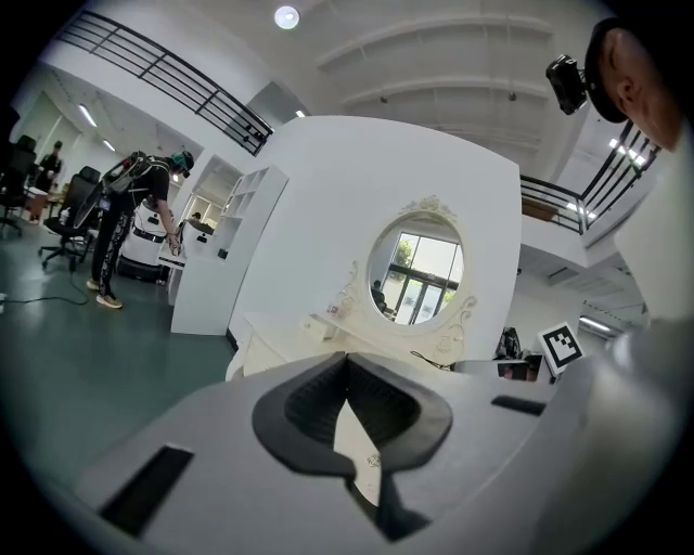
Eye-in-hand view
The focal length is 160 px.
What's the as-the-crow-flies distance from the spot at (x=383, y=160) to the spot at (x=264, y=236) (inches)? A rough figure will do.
Roughly 52 inches.
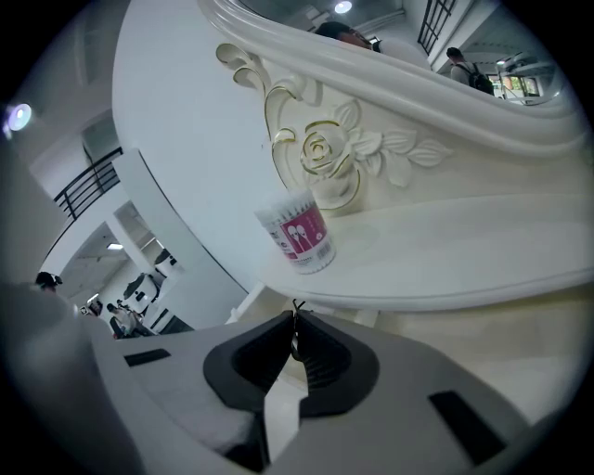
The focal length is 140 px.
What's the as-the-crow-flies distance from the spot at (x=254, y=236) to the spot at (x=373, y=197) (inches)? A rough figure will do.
Roughly 16 inches.
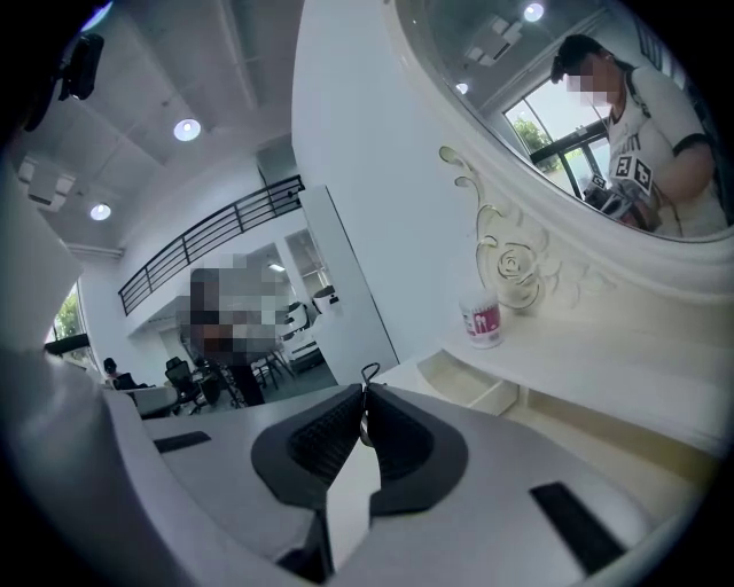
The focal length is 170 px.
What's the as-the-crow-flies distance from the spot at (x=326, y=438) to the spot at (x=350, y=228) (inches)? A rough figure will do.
Roughly 52 inches.
